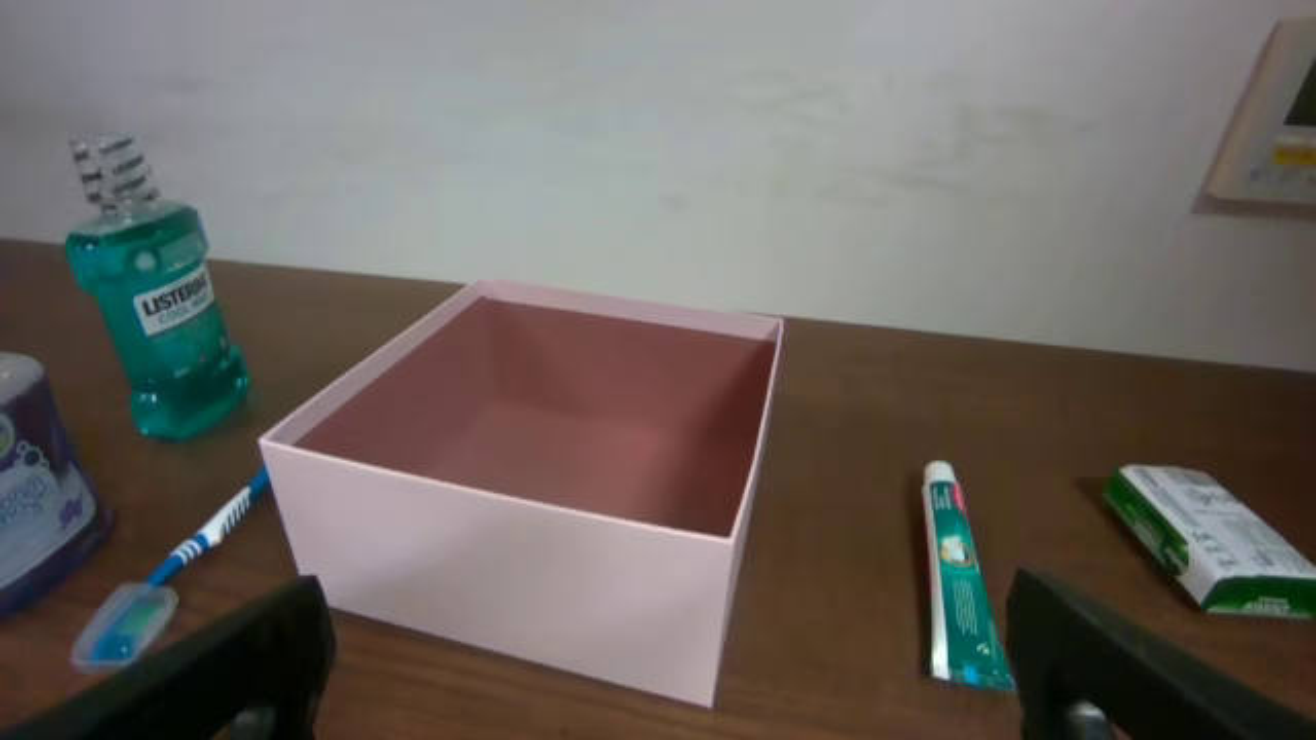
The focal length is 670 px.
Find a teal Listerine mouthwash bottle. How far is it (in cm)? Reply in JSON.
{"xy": [134, 247], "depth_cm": 36.3}
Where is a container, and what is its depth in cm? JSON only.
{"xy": [515, 471], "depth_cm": 40.1}
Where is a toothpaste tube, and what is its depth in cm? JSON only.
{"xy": [971, 660], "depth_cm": 28.4}
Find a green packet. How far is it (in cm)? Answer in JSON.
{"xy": [1226, 556], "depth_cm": 32.2}
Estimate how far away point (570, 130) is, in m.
0.579
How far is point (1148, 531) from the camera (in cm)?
35.6
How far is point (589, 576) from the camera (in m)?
0.248
